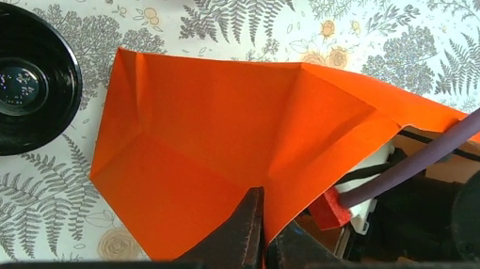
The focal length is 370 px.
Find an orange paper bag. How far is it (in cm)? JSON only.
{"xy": [197, 132], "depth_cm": 20.4}
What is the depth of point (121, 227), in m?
0.36
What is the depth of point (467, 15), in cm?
57.4
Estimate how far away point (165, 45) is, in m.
0.36
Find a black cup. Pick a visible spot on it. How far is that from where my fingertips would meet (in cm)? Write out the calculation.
Where the fingertips would meet: at (265, 198), depth: about 14.9 cm
Black cup: at (27, 72), depth: about 29.3 cm
Forward = object depth - fingertip depth = 29.3 - 14.9 = 14.4 cm
Right of the fingertips: about -19.2 cm
Down from the fingertips: about -8.3 cm
Total distance = sqrt(forward^2 + right^2 + down^2) = sqrt(14.4^2 + (-19.2)^2 + (-8.3)^2) = 25.4 cm
